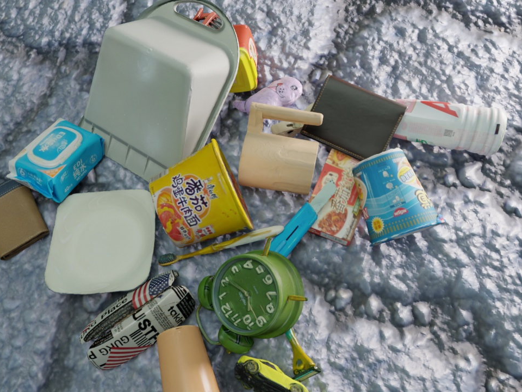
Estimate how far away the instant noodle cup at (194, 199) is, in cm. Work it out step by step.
Opposite edges: (210, 140), (252, 229)
Real size ~ 13.8 cm
Size in the image = sqrt((252 - 210)**2 + (229 - 140)**2) = 98 px
Focal length ~ 500 px
Depth = focal length * real size / size in the image = 500 * 13.8 / 98 = 70.4 cm
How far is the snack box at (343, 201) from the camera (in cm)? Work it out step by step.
Opposite edges: (353, 158), (324, 237)
Real size ~ 12.3 cm
Size in the image = sqrt((353 - 324)**2 + (237 - 158)**2) = 84 px
Depth = focal length * real size / size in the image = 500 * 12.3 / 84 = 73.2 cm
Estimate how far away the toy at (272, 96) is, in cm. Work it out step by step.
Opposite edges: (240, 111), (300, 81)
Real size ~ 10.7 cm
Size in the image = sqrt((300 - 240)**2 + (111 - 81)**2) = 67 px
Depth = focal length * real size / size in the image = 500 * 10.7 / 67 = 79.9 cm
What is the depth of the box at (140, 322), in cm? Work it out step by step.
Opposite edges: (92, 364), (191, 293)
Real size ~ 16.8 cm
Size in the image = sqrt((191 - 92)**2 + (364 - 293)**2) = 122 px
Depth = focal length * real size / size in the image = 500 * 16.8 / 122 = 68.9 cm
